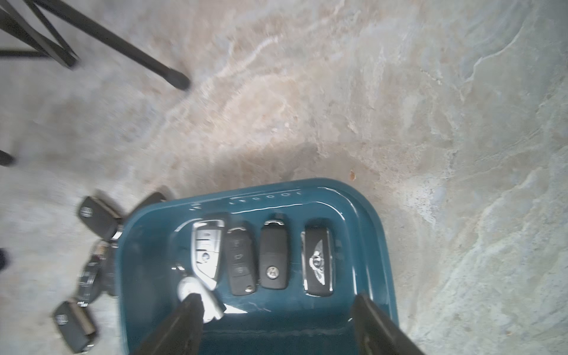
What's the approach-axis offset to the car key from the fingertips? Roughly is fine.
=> Projected onto the approach axis, the distance from the fingertips to the car key comes to 10 centimeters.
